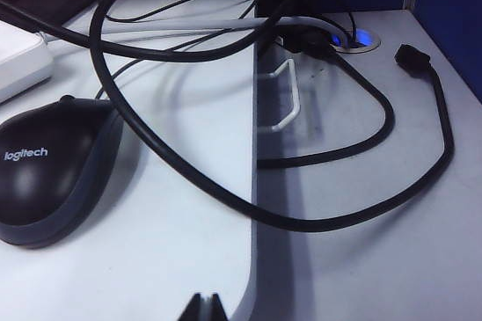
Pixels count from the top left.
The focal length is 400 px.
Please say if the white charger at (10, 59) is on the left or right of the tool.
Left.
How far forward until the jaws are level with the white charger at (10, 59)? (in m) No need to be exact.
Around 0.20 meters.
